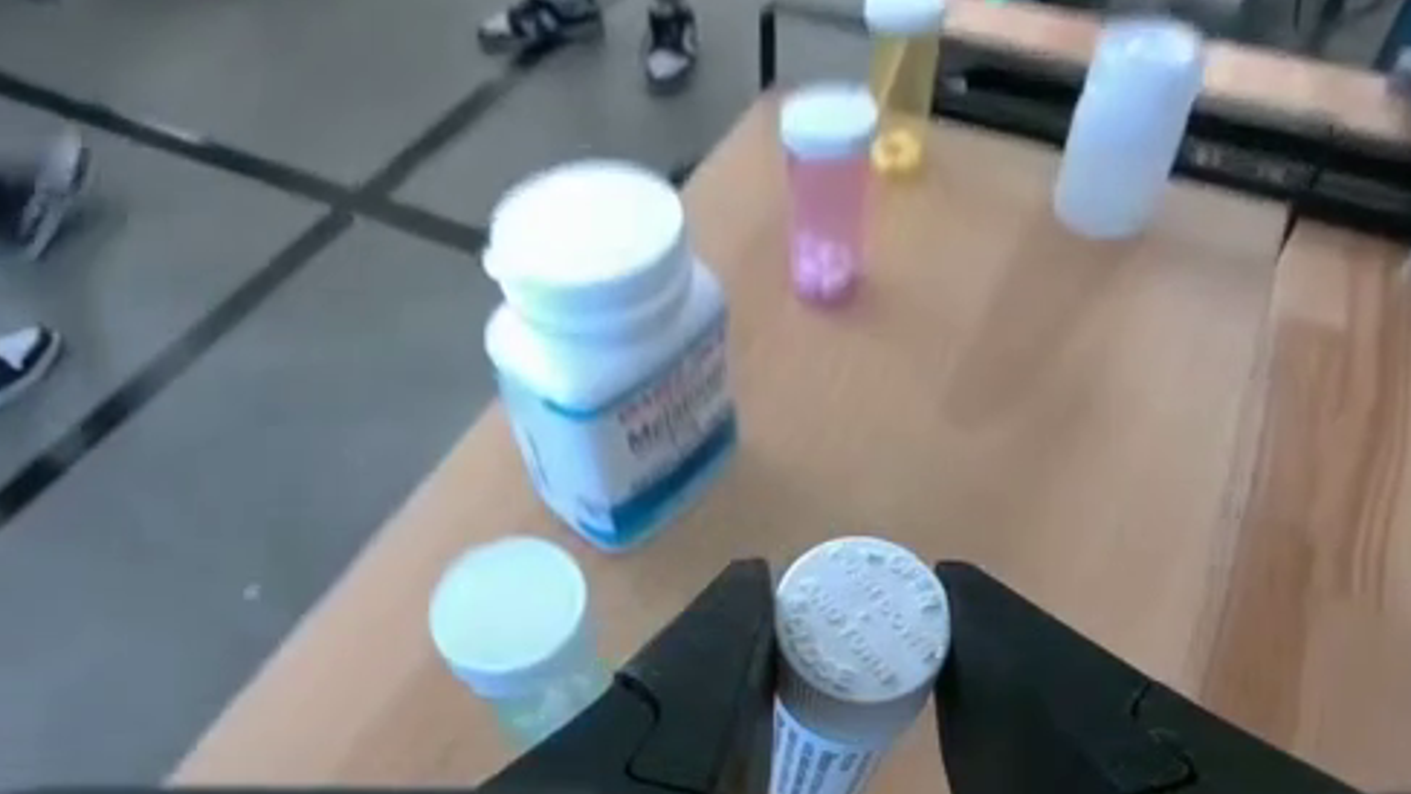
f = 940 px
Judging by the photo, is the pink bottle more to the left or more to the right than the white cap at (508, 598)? right
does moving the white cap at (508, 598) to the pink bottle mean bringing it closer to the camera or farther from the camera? farther
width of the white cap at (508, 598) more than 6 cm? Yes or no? no
